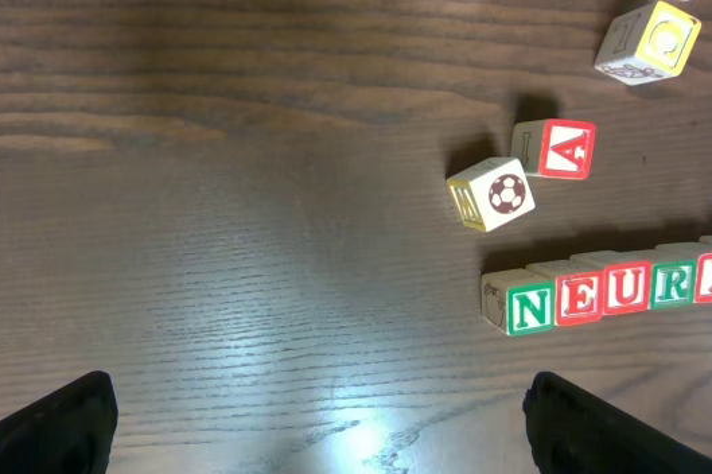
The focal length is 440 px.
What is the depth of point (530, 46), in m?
0.250
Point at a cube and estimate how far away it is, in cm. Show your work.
Location: (650, 39)
Endpoints: (609, 26), (685, 61)
Apparent span = sqrt((685 - 609)^2 + (61 - 26)^2) = 84 px
Physical span: about 4.3 cm
Distance = focal length * physical span / apparent span = 440 * 4.3 / 84 = 22.5 cm
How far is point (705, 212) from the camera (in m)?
0.283
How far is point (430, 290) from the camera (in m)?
0.268
